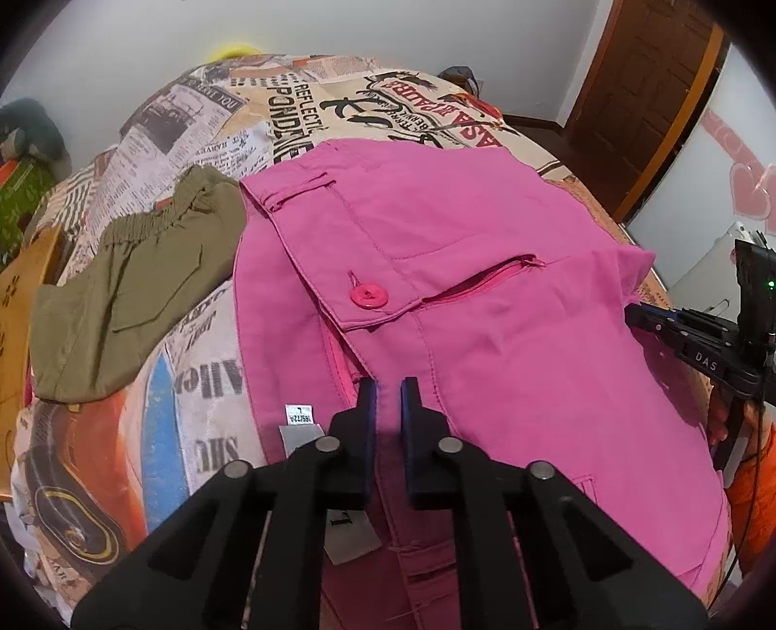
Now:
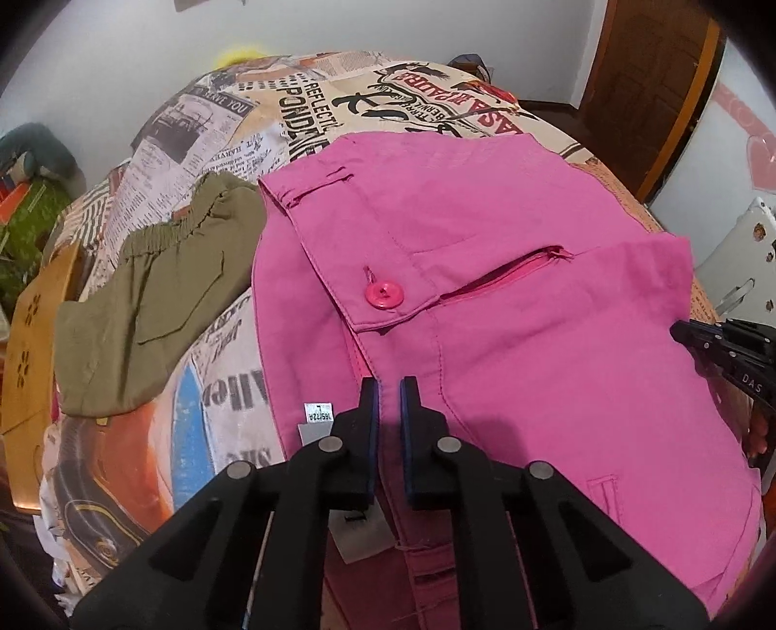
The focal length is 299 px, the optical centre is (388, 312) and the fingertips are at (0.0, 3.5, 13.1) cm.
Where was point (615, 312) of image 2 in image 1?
[585, 317]
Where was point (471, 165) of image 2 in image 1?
[451, 175]
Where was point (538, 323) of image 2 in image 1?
[515, 326]
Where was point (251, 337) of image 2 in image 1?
[225, 328]
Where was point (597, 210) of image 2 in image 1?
[568, 224]
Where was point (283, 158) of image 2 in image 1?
[267, 157]
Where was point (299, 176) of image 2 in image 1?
[281, 179]
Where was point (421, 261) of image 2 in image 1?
[402, 267]
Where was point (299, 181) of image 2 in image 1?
[281, 185]
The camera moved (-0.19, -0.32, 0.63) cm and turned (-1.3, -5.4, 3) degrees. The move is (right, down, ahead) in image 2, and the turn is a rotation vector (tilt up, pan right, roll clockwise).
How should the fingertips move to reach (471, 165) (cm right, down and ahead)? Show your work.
Same point in image 1: (451, 175)
Lens distortion: too large to triangulate
Depth ≈ 20.9 cm
Right of the camera ≈ 6.5 cm
Down from the camera ≈ -11.7 cm
Offset = (right, down, depth) − fingertips = (6.5, -11.7, 20.9) − (0.0, 3.5, 13.1) = (6.5, -15.2, 7.8) cm
Would the fingertips close on that exact spot? no
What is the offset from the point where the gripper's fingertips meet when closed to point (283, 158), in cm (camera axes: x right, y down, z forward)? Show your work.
Same point in image 1: (267, 157)
Lens distortion: too large to triangulate
Depth ≈ 26.1 cm
Right of the camera ≈ -10.7 cm
Down from the camera ≈ -15.8 cm
Offset = (right, down, depth) − fingertips = (-10.7, -15.8, 26.1) − (0.0, 3.5, 13.1) = (-10.7, -19.3, 13.0) cm
Would the fingertips close on that exact spot? no
